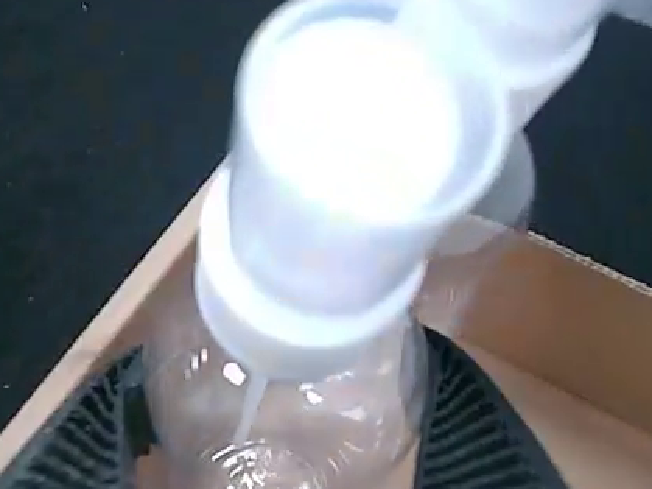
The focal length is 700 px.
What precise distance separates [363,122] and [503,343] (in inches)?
5.88

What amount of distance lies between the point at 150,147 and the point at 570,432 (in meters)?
0.151

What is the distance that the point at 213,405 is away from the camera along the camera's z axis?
10.4 cm

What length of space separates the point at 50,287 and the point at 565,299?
0.454 feet

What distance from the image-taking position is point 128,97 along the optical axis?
237 millimetres

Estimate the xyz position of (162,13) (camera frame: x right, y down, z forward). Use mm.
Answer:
(-60, -85, 262)

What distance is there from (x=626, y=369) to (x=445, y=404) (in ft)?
0.322

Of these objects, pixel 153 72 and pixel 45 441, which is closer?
pixel 45 441

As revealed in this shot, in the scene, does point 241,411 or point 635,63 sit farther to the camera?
point 635,63

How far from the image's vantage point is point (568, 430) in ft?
0.640

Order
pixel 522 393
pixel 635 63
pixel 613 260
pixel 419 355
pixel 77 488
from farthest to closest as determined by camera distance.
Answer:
pixel 635 63, pixel 613 260, pixel 522 393, pixel 419 355, pixel 77 488

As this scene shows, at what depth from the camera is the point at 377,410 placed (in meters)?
0.105

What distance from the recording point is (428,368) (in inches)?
4.63

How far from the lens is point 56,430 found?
10.0 centimetres

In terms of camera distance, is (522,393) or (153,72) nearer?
(522,393)

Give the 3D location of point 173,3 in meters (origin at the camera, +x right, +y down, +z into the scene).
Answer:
(-0.057, -0.090, 0.265)

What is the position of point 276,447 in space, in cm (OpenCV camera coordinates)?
(-0.7, 3.1, 10.5)

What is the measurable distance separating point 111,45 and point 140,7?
2.3cm

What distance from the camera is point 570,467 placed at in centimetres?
18.9

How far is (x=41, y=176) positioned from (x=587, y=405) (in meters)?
0.174

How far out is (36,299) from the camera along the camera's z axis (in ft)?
0.629

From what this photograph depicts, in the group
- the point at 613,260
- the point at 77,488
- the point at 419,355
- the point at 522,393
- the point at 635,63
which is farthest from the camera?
the point at 635,63

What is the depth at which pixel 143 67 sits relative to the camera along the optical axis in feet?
0.805
